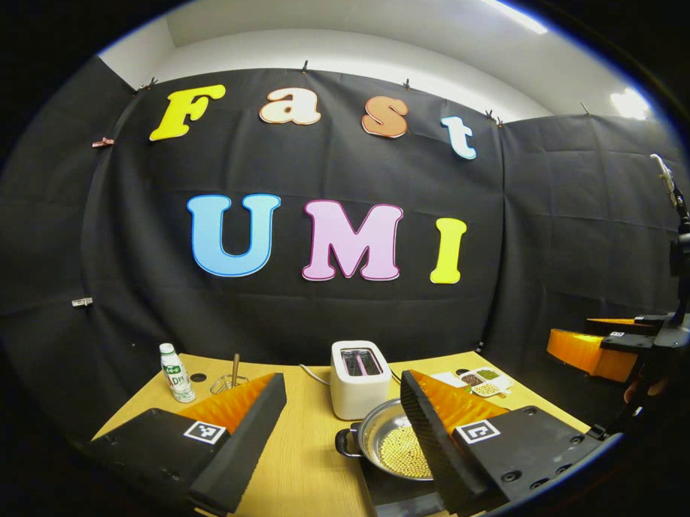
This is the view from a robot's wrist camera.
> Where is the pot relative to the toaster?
The pot is in front of the toaster, on the near side.
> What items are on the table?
A bottle, a toaster, a pot of small yellow balls or beans, a tray of small items, and a wire object
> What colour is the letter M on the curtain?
Light purple
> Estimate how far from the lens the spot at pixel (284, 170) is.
78.3cm
